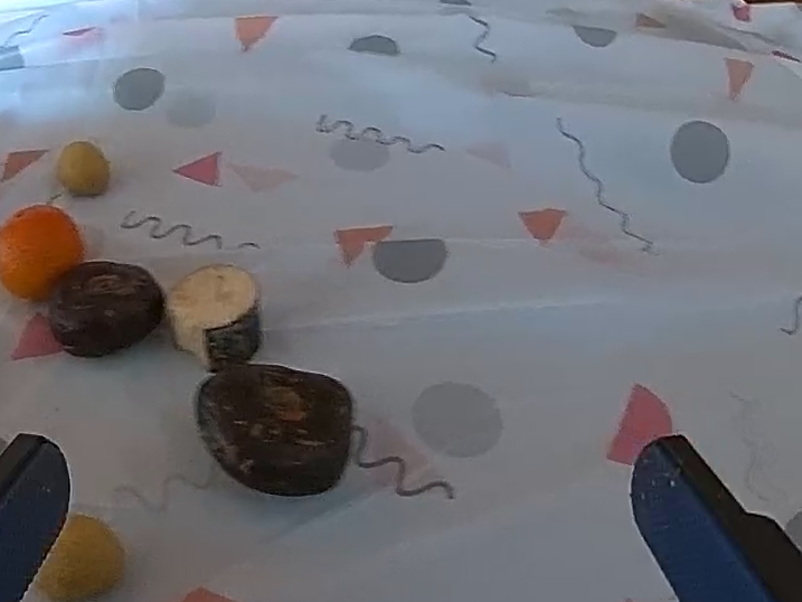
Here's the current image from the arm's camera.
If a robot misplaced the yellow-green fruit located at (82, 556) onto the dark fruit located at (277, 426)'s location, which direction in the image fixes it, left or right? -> left
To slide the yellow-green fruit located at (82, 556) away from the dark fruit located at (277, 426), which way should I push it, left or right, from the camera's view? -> left
